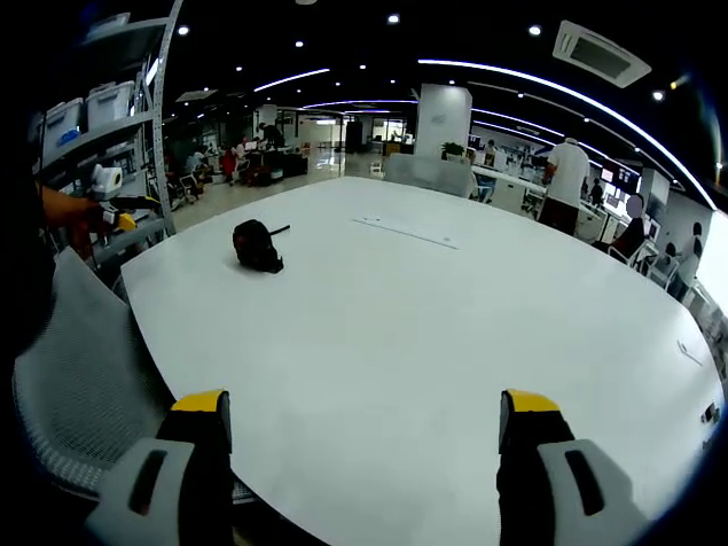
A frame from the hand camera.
Operator: Which is closer to where the photo was taken from, the tape measure at (257, 244) or the surface at (241, 457)?
Robot: Closer: the surface at (241, 457)
Operator: Can you estimate how far the tape measure at (257, 244) is from the surface at (541, 252)?
Robot: It comes to 29.4 inches.
Operator: Tell me the distance from the camera to the surface at (502, 200).
Robot: 108.7 inches from the camera.
Operator: What is the direct line distance between the surface at (492, 242) and the surface at (241, 457)?
Robot: They're about 27.6 inches apart.
